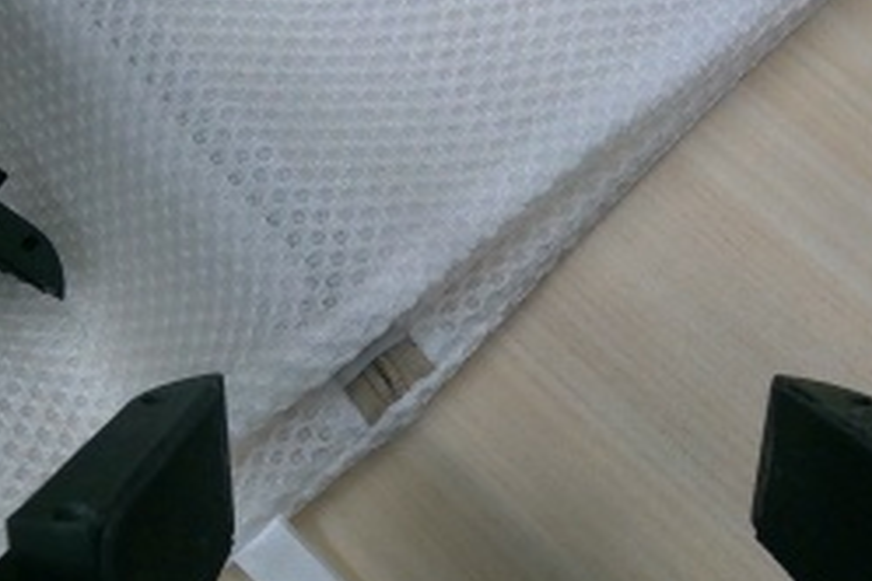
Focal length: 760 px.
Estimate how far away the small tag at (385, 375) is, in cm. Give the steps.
Real size ≈ 1.6 cm
Edges: (355, 402), (419, 347)
Size in pixels = √((419 - 355)² + (402 - 347)²) = 84 px
Depth = focal length × real size / size in pixels = 760 × 1.6 / 84 = 14.5 cm
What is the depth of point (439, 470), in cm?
14.4
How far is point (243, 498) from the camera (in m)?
0.14
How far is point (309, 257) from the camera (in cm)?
14.7
